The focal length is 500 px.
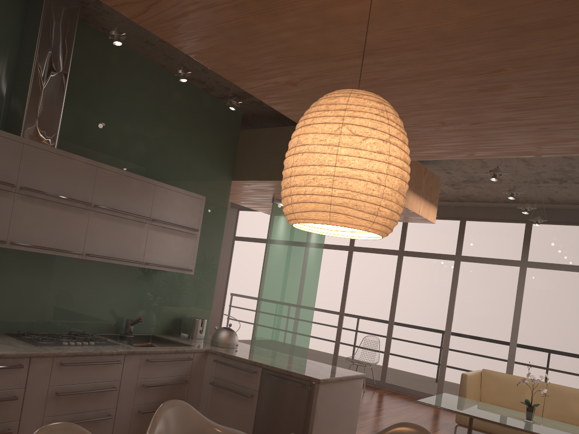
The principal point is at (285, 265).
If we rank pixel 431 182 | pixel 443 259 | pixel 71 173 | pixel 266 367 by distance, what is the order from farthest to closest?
pixel 443 259 → pixel 431 182 → pixel 266 367 → pixel 71 173

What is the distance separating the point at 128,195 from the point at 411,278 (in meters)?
5.97

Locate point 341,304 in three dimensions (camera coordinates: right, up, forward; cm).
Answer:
(107, -74, 955)

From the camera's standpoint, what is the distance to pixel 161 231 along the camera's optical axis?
433cm

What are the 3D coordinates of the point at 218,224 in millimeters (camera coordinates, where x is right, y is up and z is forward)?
(-732, 450, 5428)

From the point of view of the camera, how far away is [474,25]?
84.7 inches

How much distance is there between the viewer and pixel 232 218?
11.5 meters

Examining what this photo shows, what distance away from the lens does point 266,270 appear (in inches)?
245

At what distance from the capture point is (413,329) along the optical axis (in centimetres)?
868

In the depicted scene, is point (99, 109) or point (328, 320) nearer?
point (99, 109)

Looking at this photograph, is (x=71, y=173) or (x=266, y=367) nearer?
(x=71, y=173)

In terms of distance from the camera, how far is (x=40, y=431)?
78.2 inches

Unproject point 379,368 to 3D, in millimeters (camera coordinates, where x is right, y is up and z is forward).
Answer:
(1682, -1844, 8956)

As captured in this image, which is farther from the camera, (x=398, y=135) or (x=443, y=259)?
(x=443, y=259)

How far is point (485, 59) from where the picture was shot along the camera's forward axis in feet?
7.94

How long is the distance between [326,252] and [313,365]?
5.65 m

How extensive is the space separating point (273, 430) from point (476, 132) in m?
2.68

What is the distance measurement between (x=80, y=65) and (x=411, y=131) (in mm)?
2661

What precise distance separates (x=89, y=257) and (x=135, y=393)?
111 cm

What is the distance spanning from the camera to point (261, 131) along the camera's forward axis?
5369 millimetres

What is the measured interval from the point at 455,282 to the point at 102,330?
5.96 m

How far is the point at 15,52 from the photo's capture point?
11.8ft

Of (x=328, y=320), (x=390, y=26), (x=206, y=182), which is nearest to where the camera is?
(x=390, y=26)
